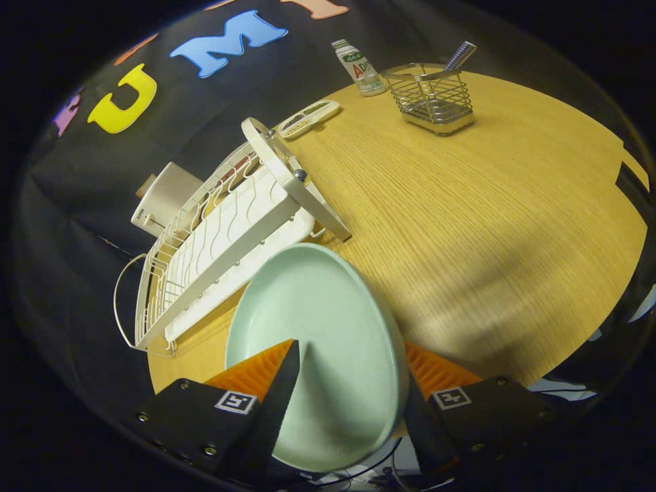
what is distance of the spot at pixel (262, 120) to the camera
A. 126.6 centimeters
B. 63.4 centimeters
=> B
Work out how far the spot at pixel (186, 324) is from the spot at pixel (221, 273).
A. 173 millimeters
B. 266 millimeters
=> A
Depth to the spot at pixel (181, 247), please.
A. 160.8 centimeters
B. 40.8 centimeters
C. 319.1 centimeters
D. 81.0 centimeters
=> B
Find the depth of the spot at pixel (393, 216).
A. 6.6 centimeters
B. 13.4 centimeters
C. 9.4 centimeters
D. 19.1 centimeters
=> D
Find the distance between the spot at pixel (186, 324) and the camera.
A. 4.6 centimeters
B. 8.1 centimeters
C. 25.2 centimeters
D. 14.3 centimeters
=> C
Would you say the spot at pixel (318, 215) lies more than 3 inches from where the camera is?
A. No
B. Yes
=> B
